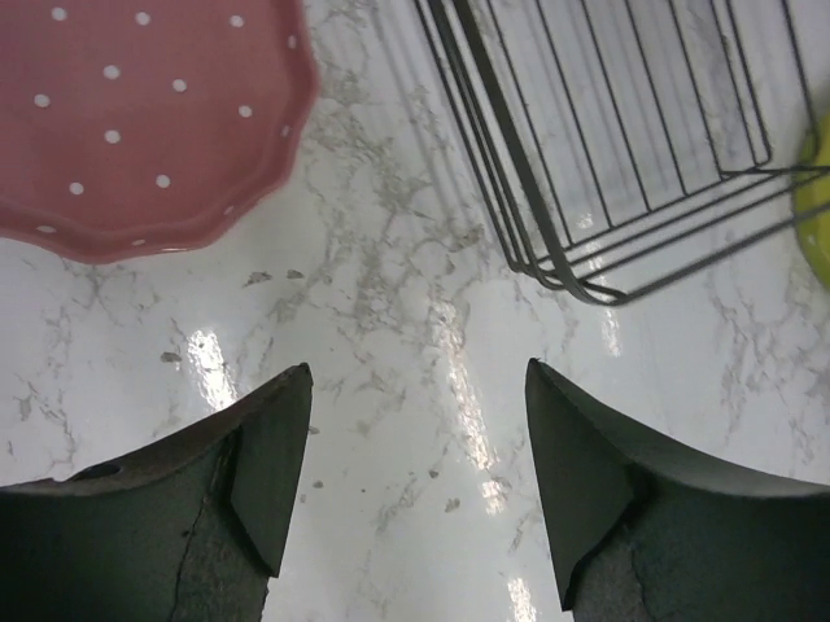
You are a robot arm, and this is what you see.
Query: Facing the lens head-on, would the pink plate @ (x=130, y=117) be off to your left or right?
Result: right
Query: Which side of centre would the pink plate @ (x=130, y=117) appear on in a copy of this photo wrongly mirrored left-to-right once, right or left?
Result: right
